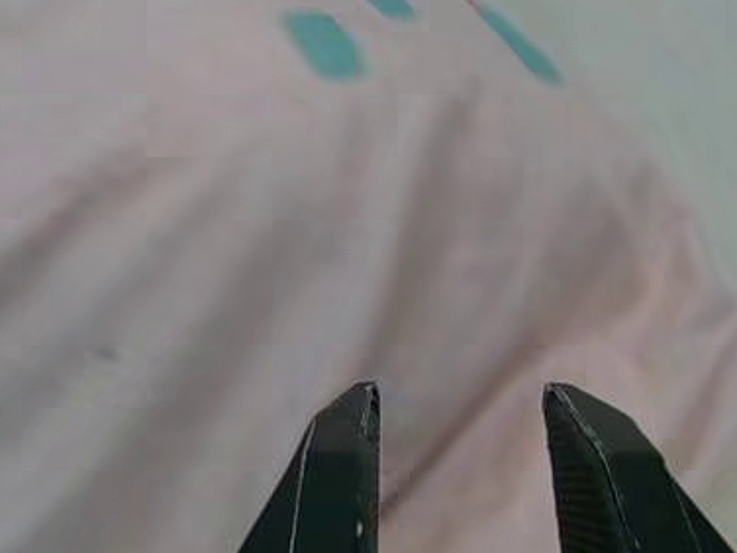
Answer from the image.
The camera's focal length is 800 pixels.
Input: What's the z-distance of the surface at column 728, row 410 from the camera, in m? Round it. Number only.
Output: 0.26
Input: Is the surface at column 79, row 495 located more distant from the camera compared to the surface at column 293, row 483? Return a boolean.
Output: True
Input: From where this photo was taken, how far away is the surface at column 589, row 293, in m? Round it. Number only.
Output: 0.26
Input: Please report the distance between the lens and the surface at column 24, row 285. Measure in m. Round it. Number only.
Output: 0.17
Input: If you measured from the camera, would the surface at column 420, row 483 or the surface at column 387, row 212 be closer?
Output: surface at column 387, row 212
